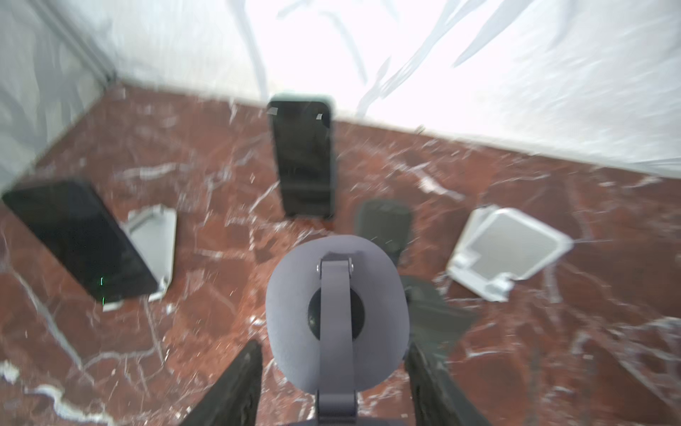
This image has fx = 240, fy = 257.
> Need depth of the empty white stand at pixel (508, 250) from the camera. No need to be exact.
The camera is 10 inches from the empty white stand at pixel (508, 250).
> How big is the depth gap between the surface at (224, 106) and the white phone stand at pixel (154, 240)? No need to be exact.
My estimate is 5 inches.
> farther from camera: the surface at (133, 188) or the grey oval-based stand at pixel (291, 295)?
The surface at (133, 188), it's more distant.
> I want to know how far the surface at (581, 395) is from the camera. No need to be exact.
Around 10 inches.
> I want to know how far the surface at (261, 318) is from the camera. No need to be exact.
It's roughly 12 inches from the lens.
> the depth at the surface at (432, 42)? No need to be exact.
Approximately 14 inches.
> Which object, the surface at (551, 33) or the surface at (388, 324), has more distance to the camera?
The surface at (551, 33) is deeper.
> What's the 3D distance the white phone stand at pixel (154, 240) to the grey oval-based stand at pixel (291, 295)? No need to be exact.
Best guess: 12 inches.
